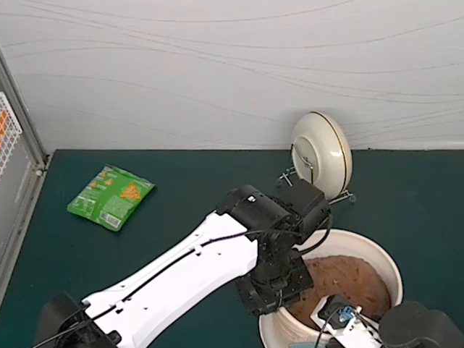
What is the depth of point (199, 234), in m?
0.55
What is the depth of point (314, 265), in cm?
92.8
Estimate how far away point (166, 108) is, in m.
1.18
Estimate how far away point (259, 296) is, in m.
0.72
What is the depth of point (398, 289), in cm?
81.0
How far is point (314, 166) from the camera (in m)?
1.03
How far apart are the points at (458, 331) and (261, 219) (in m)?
0.23
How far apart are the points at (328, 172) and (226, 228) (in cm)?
48.6
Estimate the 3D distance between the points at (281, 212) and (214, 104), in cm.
64.1
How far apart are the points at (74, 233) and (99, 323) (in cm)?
68.0
